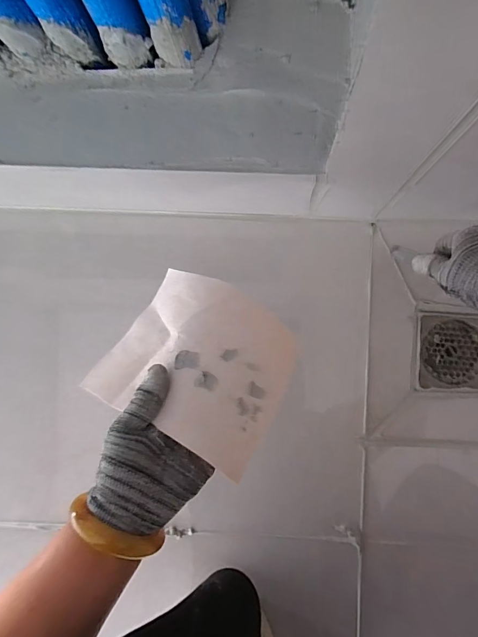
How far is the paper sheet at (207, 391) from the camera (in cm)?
33.8
